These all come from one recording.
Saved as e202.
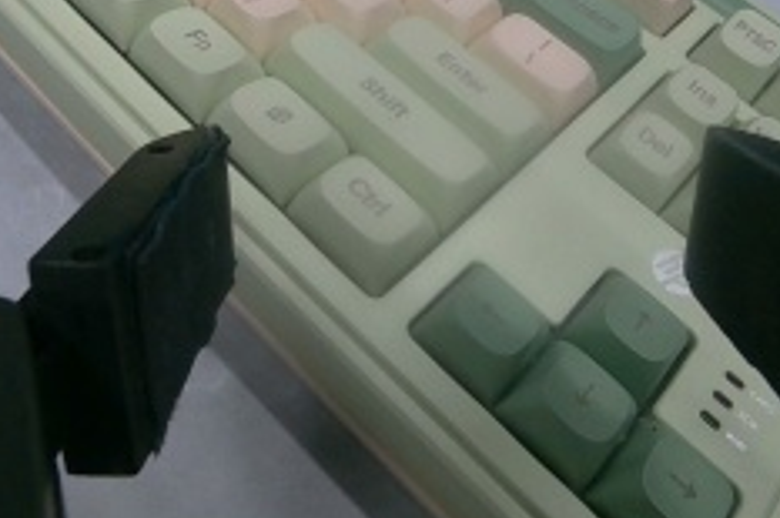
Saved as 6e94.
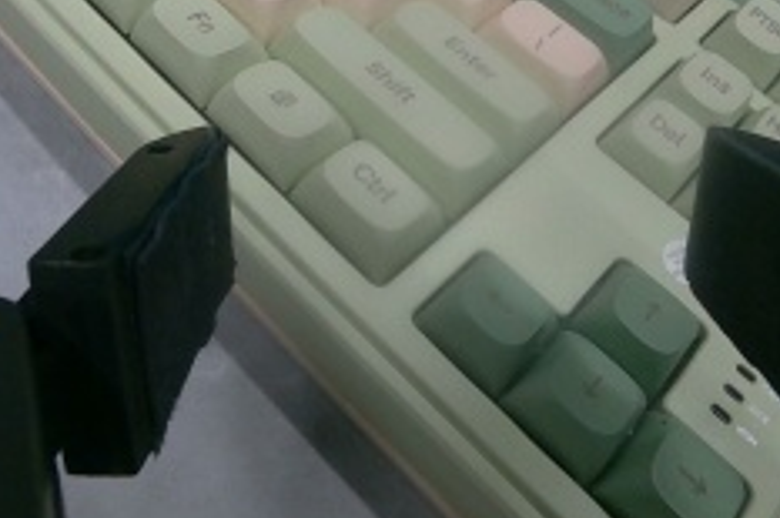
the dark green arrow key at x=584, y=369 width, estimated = 0.6 inches
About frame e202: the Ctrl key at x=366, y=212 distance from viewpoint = 5.0 inches
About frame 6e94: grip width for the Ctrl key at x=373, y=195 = 0.9 inches
